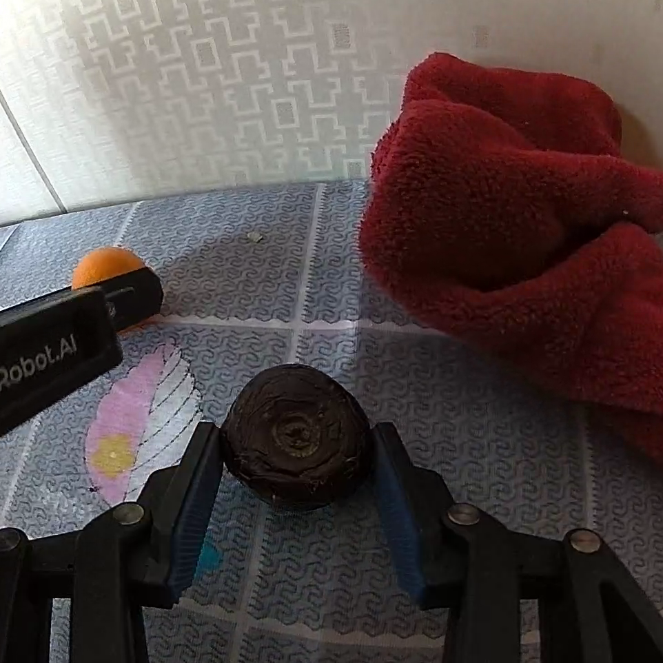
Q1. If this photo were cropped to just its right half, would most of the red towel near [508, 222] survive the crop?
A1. Yes.

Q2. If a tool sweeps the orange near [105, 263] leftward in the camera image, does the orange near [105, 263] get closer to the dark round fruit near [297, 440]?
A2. No.

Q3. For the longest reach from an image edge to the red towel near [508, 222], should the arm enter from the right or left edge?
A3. Left.

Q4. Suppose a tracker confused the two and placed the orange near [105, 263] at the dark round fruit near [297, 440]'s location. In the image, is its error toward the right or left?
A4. Right.

